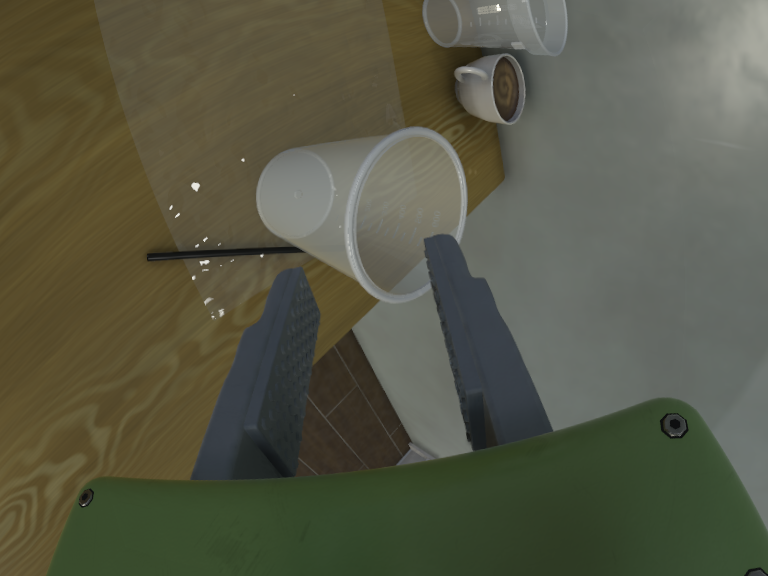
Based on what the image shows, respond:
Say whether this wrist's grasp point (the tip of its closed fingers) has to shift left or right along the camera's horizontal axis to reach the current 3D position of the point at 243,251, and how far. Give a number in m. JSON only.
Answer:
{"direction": "left", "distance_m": 0.103}

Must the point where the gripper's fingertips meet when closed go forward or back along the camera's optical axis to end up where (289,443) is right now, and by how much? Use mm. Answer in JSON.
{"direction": "back", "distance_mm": 58}

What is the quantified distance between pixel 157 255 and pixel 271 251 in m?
0.09

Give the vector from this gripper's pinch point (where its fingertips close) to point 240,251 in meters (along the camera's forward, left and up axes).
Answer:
(0.135, 0.105, 0.019)

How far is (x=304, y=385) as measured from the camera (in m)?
0.11

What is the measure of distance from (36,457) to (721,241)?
2.409 ft

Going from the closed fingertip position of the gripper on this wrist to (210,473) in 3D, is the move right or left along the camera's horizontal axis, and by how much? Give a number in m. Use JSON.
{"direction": "left", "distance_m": 0.028}

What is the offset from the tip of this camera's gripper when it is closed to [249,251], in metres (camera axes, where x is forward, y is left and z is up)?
(0.140, 0.100, 0.019)

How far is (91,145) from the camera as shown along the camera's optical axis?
0.597 ft

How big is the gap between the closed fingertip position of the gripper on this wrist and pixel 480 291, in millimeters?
61

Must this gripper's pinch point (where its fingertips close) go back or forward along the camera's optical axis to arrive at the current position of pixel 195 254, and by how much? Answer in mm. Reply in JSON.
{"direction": "forward", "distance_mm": 109}

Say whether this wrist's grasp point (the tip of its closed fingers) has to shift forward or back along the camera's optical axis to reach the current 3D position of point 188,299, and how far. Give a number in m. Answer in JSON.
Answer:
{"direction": "forward", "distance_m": 0.119}

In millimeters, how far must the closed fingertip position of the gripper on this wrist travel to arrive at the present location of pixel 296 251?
187

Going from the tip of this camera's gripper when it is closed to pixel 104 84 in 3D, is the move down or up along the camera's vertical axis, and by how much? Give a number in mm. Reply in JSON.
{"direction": "up", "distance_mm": 120}

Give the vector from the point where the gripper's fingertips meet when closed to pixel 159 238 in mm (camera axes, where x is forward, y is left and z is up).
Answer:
(90, 152, 25)

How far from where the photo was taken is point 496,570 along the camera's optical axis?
3.1cm

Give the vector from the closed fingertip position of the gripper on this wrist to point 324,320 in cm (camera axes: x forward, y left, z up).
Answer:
(22.5, 5.3, -4.1)

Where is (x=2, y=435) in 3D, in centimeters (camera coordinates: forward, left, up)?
(16.6, 28.2, -10.9)

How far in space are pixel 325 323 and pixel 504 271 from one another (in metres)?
0.43

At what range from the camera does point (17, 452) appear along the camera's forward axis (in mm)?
176
